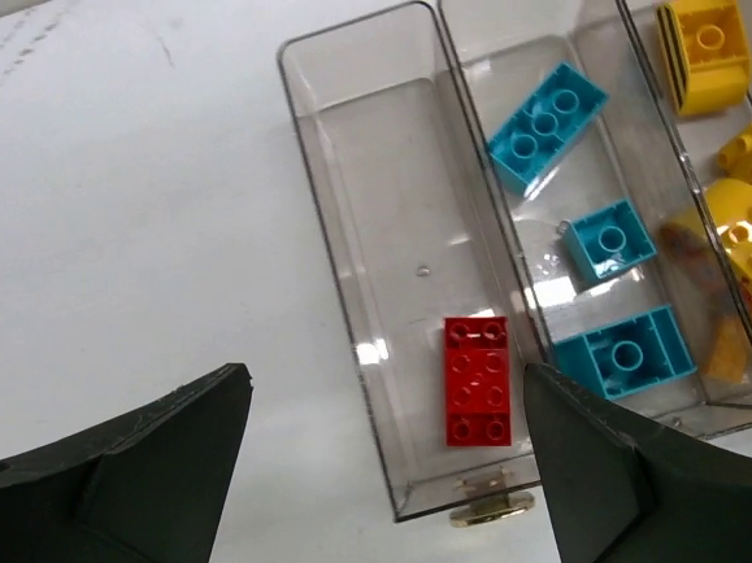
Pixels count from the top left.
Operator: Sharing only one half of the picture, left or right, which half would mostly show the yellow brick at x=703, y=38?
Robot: right
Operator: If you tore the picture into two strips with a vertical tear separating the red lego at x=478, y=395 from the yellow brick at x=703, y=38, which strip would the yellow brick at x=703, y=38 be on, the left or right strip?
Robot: right
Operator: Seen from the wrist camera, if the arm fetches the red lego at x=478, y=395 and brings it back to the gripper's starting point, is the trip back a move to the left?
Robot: yes
